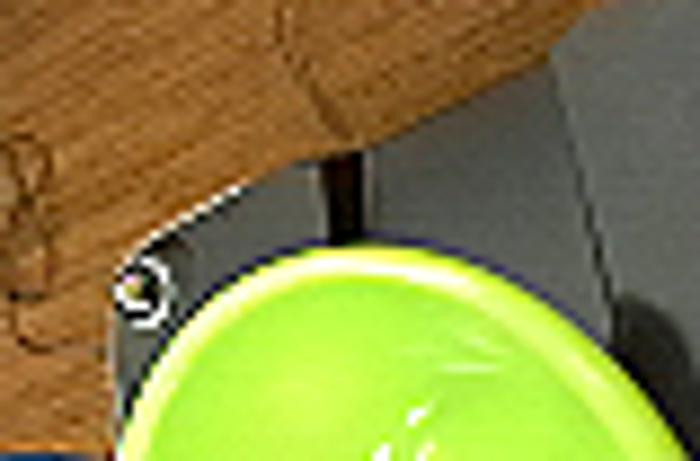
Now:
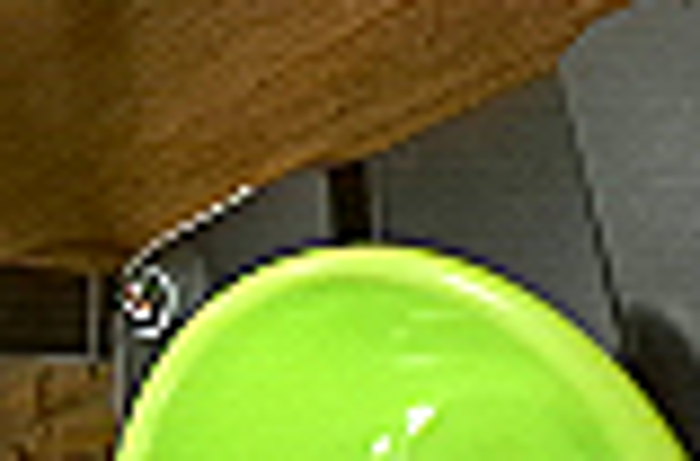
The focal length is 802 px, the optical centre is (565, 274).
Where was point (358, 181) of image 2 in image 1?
[353, 178]
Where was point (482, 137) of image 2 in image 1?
[476, 128]
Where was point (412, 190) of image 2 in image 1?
[405, 180]
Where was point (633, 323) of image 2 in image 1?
[625, 312]
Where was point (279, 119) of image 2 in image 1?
[274, 110]
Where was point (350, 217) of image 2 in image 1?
[343, 209]
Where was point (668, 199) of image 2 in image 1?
[660, 190]
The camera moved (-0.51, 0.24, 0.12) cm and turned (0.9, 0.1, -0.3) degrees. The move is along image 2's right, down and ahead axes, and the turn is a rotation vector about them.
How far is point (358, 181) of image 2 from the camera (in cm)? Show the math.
Match in image 1: (353, 178)
Lens distortion: small
Without the rotation = (353, 178) rotated by (-0.9, -0.1, 0.3) degrees = (352, 190)
Parallax in y = 190 - 181 = 9 px, too small to triangulate
Depth by eye ≈ 62.5 cm
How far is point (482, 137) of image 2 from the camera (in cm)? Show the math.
Match in image 1: (476, 128)
Lens distortion: small
Without the rotation = (476, 128) rotated by (-0.9, -0.1, 0.3) degrees = (476, 140)
Parallax in x = 476 - 482 = -6 px, too small to triangulate
Depth by eye ≈ 58.9 cm
